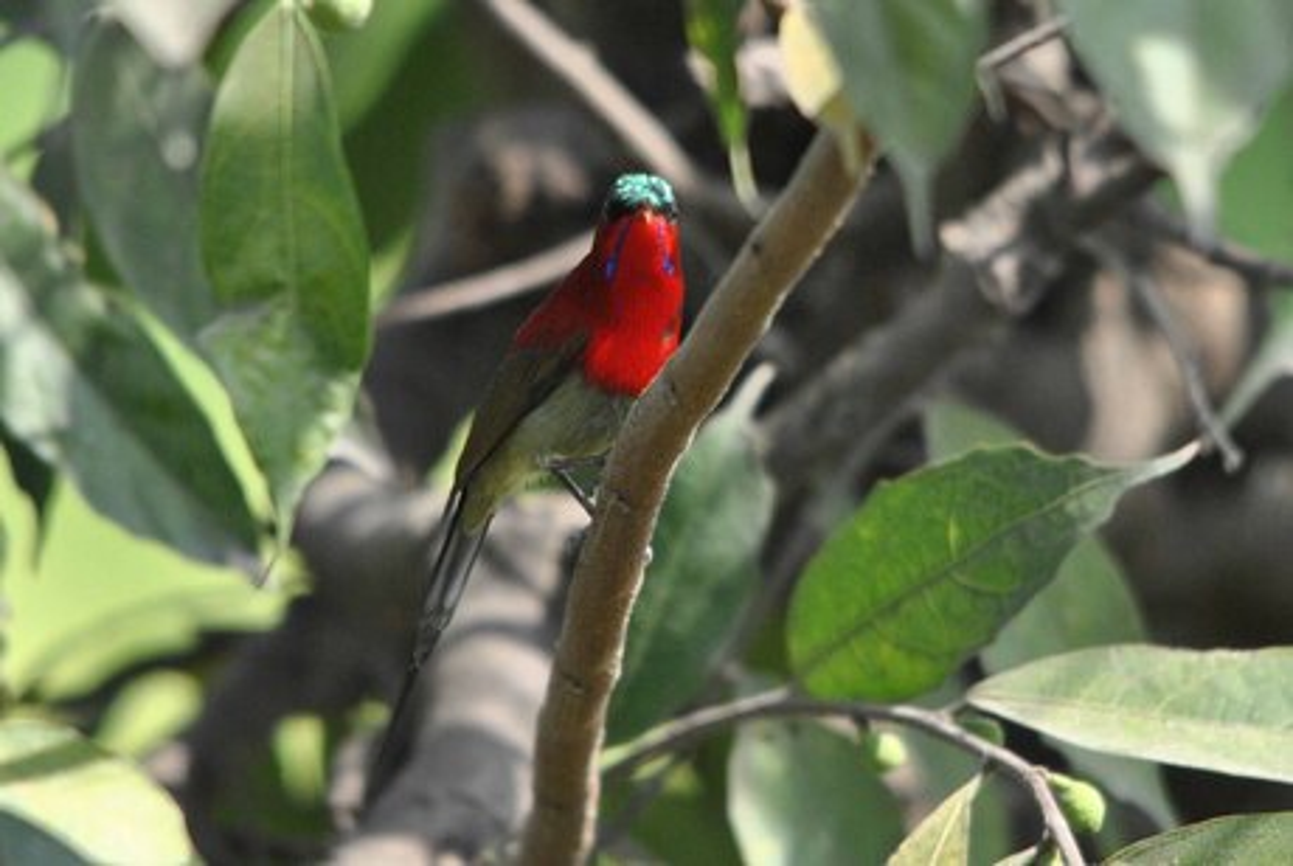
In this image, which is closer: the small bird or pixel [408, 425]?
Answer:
small bird
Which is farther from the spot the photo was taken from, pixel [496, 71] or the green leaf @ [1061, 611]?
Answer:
pixel [496, 71]
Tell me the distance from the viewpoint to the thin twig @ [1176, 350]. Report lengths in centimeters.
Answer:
81.2
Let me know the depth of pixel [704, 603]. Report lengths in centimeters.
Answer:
74.7
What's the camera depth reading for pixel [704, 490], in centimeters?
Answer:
74.8
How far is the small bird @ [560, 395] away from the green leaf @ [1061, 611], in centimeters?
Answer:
10.4
